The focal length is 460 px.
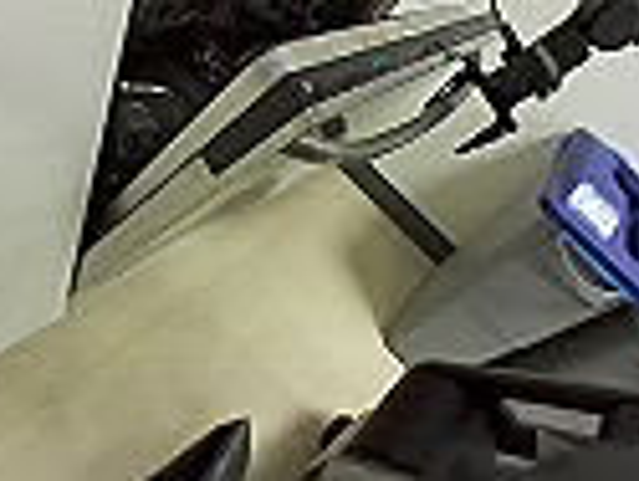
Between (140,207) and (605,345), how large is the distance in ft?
3.23

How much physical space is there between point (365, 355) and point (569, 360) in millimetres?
515

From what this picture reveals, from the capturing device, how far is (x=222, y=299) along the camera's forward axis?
119.6 centimetres

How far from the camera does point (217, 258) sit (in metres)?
1.26

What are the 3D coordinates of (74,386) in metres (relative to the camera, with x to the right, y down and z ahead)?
(-0.489, 0.290, 0.914)

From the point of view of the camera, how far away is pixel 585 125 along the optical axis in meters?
1.29

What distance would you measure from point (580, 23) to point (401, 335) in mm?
919

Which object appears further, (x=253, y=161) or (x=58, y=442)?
(x=58, y=442)

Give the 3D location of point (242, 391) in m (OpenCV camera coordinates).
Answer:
(-0.180, 0.353, 1.081)

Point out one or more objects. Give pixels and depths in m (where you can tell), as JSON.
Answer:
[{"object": "handle bar", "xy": [385, 135]}, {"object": "dishwasher door", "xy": [304, 94], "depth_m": 0.421}]

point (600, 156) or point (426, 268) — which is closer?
point (600, 156)

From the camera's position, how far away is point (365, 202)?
176.0 centimetres

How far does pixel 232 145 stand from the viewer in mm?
461

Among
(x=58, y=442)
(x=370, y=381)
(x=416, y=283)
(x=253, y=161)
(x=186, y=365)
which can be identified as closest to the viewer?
(x=253, y=161)

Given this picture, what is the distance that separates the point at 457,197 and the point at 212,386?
1011 mm

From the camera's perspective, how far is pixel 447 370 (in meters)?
0.52

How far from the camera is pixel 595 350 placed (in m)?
1.03

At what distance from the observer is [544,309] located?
101.9 cm
